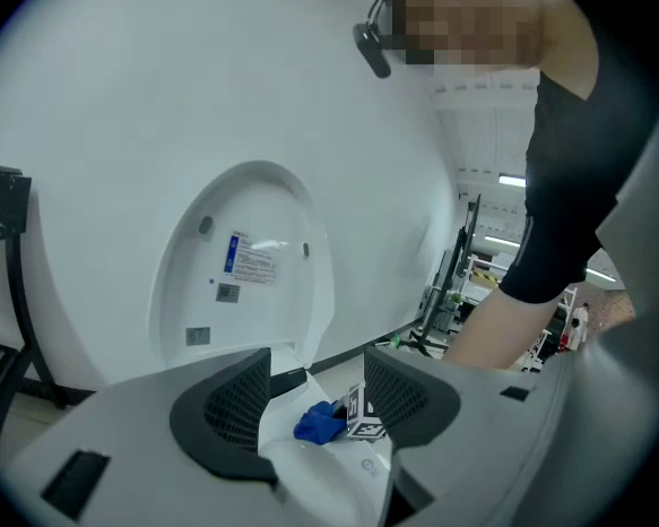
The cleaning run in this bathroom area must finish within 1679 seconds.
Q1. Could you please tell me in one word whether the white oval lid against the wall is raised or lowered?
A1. Raised

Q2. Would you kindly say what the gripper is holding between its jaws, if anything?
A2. Nothing, it's empty

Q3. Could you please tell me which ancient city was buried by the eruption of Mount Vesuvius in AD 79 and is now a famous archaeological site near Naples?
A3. The city was Pompeii.

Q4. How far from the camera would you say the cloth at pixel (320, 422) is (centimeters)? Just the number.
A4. 31.8

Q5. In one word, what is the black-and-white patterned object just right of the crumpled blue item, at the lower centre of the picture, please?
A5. Cube

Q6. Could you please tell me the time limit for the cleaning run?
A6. 1679 seconds

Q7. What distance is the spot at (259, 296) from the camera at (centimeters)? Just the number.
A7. 41.3

